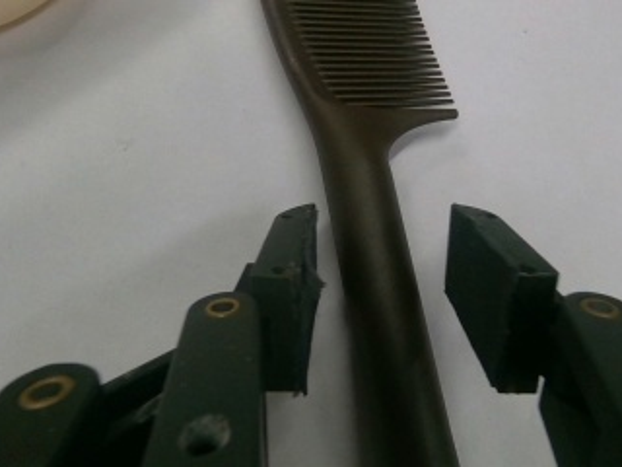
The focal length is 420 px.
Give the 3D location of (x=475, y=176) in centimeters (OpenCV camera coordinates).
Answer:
(5.1, -1.8, 12.7)

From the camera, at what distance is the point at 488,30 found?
14.1 centimetres

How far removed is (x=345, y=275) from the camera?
0.097m

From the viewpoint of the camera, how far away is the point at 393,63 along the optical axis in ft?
0.419

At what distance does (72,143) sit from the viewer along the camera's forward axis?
0.119 meters

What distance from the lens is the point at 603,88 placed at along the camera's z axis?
13.9cm

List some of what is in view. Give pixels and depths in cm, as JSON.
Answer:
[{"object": "handle", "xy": [378, 242], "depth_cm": 9.5}]

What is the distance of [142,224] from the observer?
0.115 metres

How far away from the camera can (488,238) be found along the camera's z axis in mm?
79

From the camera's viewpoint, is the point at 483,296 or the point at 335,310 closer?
the point at 483,296

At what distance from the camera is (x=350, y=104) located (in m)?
0.118

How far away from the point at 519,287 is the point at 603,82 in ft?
0.383

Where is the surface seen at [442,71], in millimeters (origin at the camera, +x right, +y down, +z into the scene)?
(43, -53, 135)

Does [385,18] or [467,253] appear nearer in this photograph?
[467,253]

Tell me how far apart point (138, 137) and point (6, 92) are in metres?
0.038

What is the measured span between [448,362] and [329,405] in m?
0.034

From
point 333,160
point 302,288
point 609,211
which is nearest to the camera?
point 302,288

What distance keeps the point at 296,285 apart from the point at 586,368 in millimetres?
44
